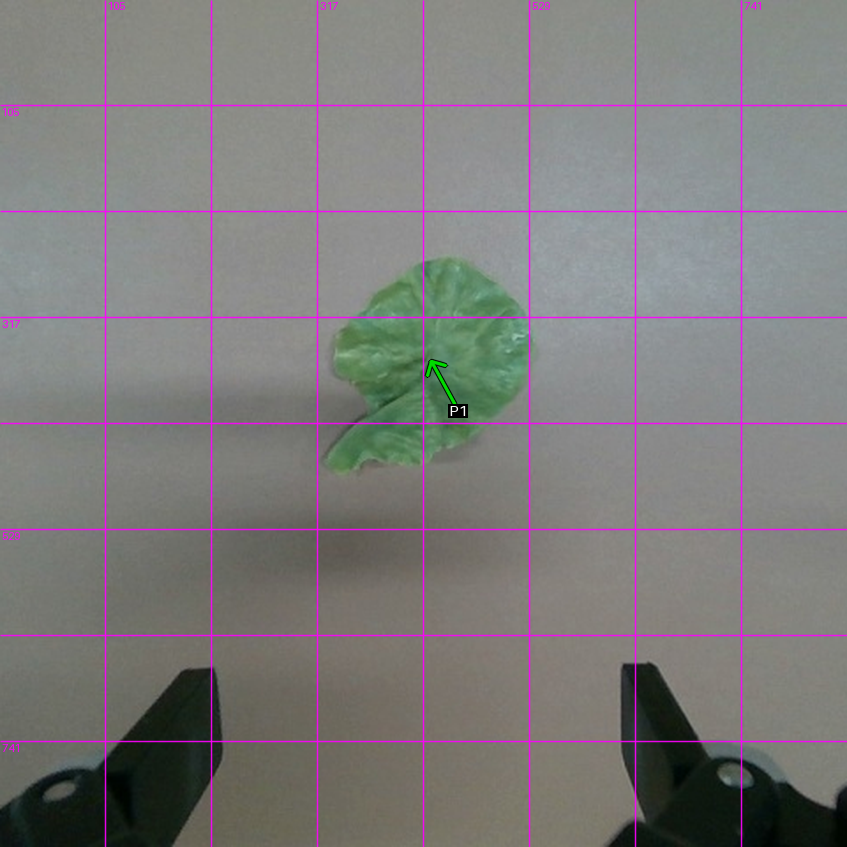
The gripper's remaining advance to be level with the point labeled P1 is 25.2 cm.
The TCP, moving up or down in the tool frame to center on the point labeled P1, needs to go 7.0 cm up.
